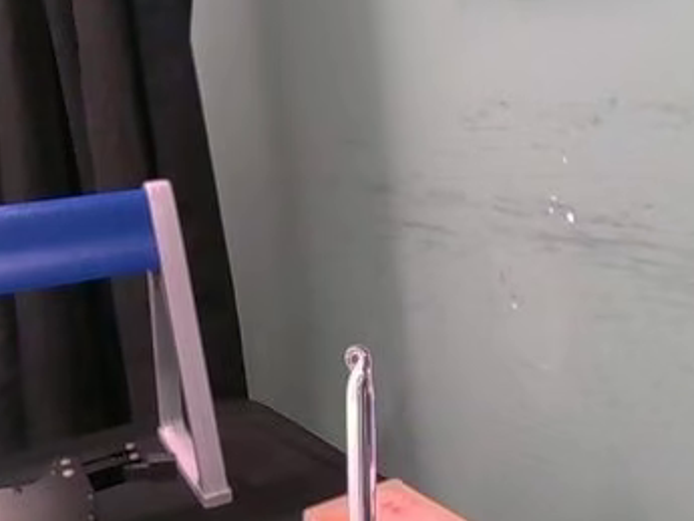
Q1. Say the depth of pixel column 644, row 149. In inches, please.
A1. 29.2 inches.

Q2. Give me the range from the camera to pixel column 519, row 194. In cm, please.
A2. 88.3 centimetres.

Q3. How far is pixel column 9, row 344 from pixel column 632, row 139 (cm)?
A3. 91.5 centimetres.

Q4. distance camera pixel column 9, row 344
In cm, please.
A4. 117.4 centimetres.

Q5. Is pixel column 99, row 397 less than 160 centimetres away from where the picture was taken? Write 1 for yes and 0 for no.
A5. 1

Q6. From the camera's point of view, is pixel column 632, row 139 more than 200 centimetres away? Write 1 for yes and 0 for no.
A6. 0

